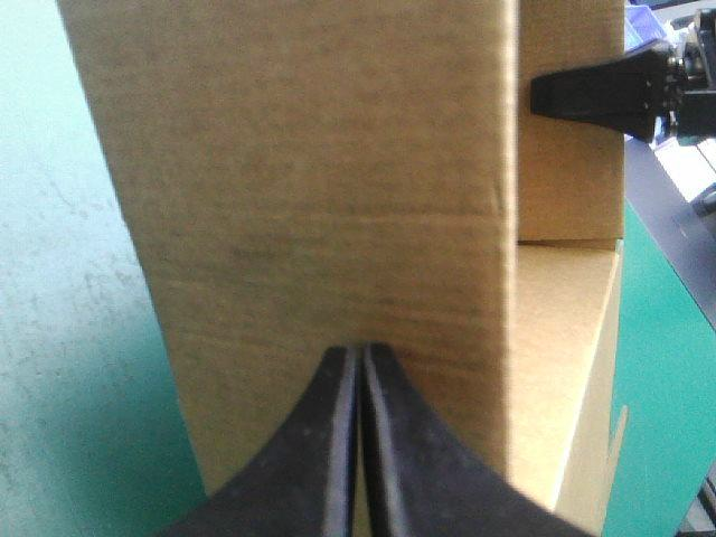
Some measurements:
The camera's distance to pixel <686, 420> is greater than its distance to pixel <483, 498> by 0.574 meters.
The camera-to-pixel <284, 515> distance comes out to 0.062 meters.
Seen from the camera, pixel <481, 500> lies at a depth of 0.064 meters.
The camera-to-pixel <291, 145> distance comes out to 0.113 meters.
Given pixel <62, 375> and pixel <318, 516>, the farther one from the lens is pixel <62, 375>.
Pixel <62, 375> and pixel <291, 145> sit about 0.265 meters from each other.
